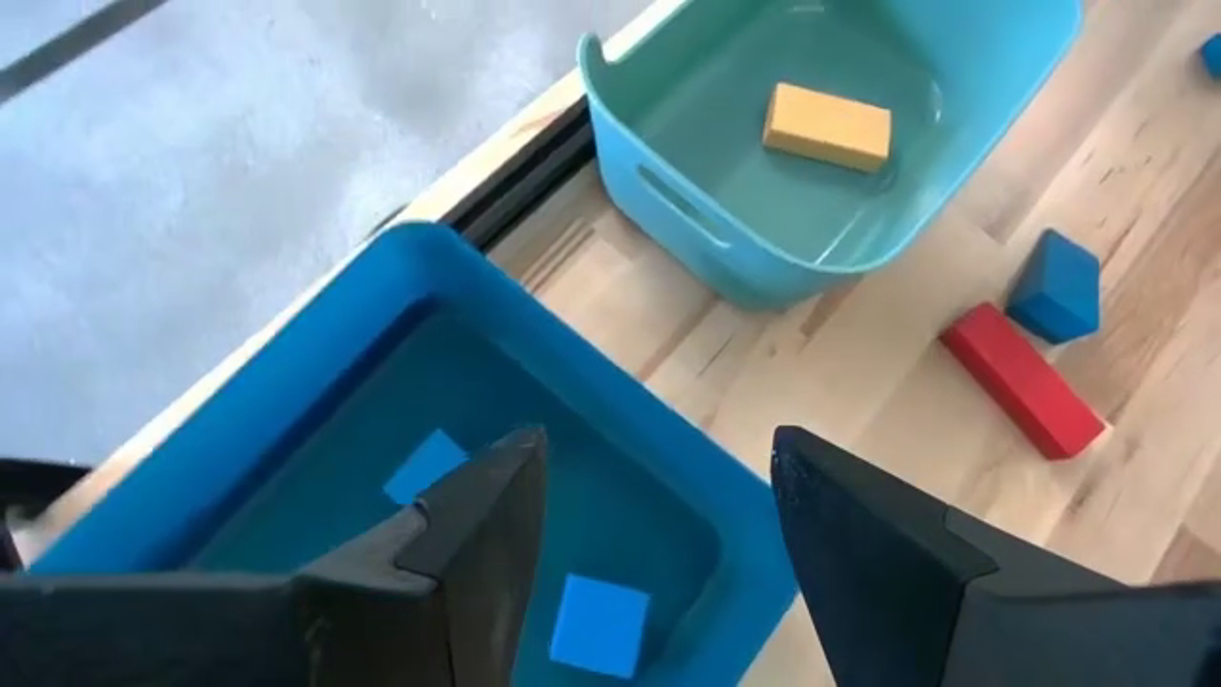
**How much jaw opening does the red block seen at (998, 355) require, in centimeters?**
2.7 cm

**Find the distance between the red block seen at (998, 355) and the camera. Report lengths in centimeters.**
27.9 cm

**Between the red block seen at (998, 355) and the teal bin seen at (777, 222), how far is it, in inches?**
4.6 in

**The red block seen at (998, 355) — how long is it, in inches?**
3.0 in

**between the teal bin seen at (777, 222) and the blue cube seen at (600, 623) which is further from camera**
The teal bin

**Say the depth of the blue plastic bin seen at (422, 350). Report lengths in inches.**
10.7 in

